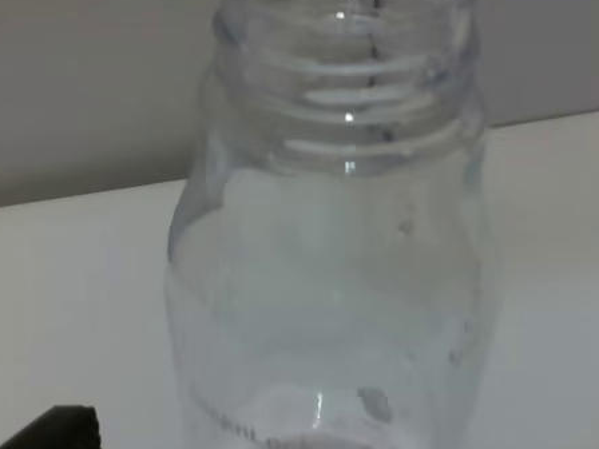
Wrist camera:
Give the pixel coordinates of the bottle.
(334, 267)
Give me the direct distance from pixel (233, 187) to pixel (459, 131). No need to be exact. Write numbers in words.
five inches
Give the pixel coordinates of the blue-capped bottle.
not in frame
